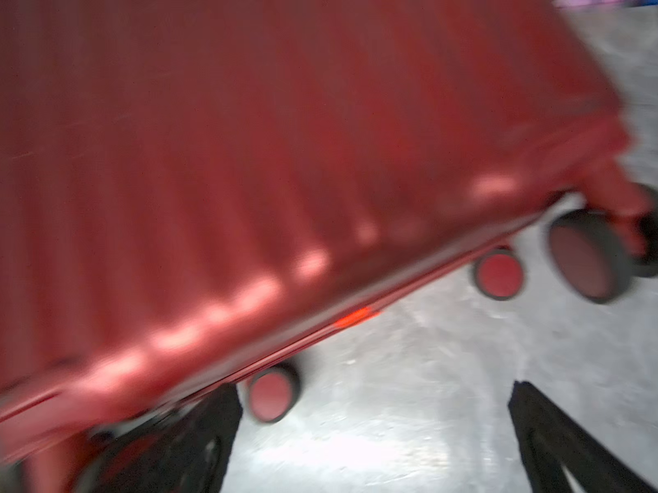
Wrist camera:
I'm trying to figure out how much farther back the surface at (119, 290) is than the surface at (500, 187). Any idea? around 2.9 centimeters
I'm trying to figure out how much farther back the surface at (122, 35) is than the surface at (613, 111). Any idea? around 6.5 centimeters
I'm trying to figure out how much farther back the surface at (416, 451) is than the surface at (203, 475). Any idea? around 23.5 centimeters
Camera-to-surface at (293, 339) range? around 18.8 centimeters
